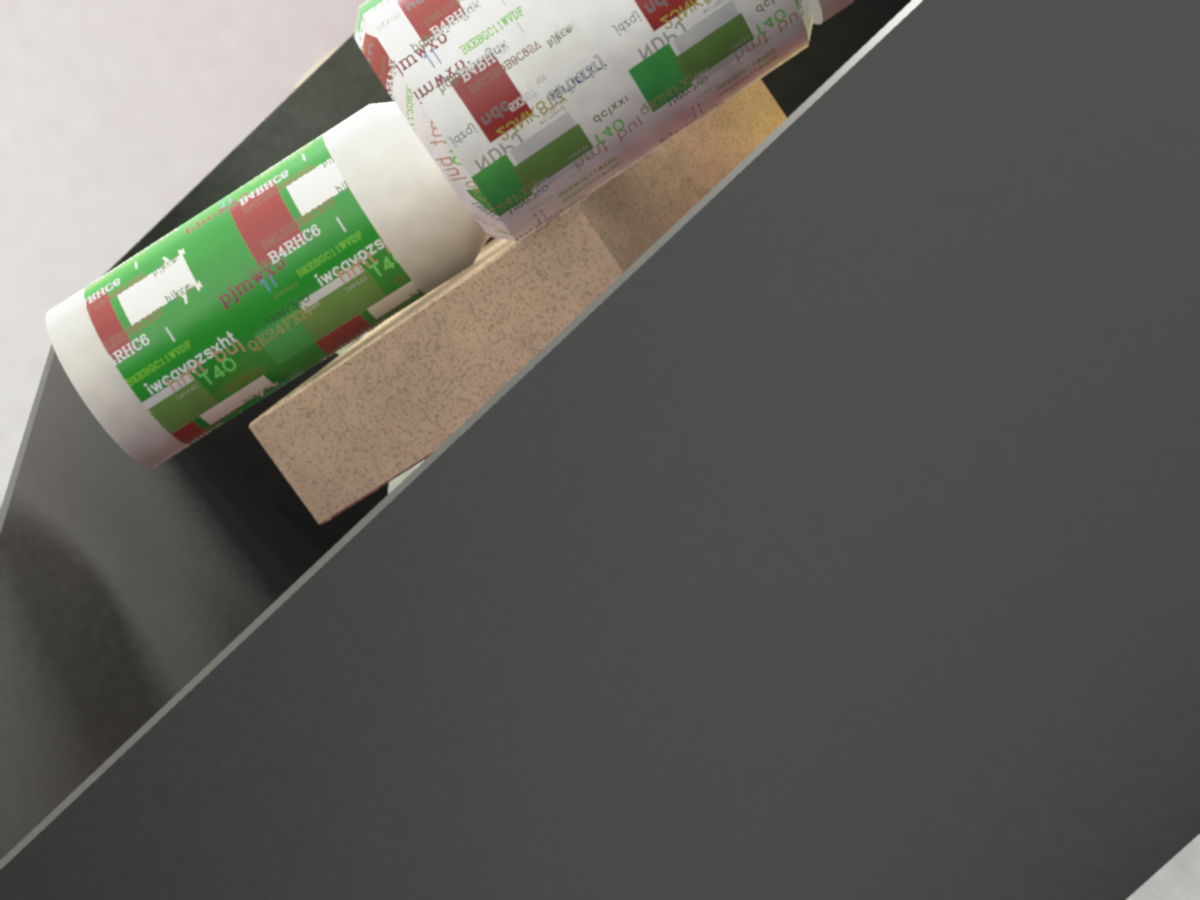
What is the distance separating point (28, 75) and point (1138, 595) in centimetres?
376.9

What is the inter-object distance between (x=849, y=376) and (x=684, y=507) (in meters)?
0.039

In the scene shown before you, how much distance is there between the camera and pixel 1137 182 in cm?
40.2

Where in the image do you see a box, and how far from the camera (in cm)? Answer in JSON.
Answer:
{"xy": [491, 319], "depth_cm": 65.0}

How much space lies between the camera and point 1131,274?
1.336 ft

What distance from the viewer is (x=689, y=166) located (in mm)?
709

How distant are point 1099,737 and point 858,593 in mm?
61

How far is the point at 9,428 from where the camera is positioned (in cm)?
374.7

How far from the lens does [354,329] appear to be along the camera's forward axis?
712 millimetres

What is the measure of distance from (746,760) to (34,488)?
0.383 metres

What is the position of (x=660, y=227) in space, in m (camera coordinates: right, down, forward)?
(0.019, -0.069, 0.667)

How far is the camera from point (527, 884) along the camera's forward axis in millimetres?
421

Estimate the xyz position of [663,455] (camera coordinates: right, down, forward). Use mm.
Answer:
(12, 1, 401)

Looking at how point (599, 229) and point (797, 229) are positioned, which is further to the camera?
point (599, 229)

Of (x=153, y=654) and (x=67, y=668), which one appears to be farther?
(x=153, y=654)

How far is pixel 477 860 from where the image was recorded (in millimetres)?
418

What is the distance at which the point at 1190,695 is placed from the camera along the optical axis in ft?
1.426

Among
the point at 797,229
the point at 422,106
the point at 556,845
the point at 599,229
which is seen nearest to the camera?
the point at 797,229
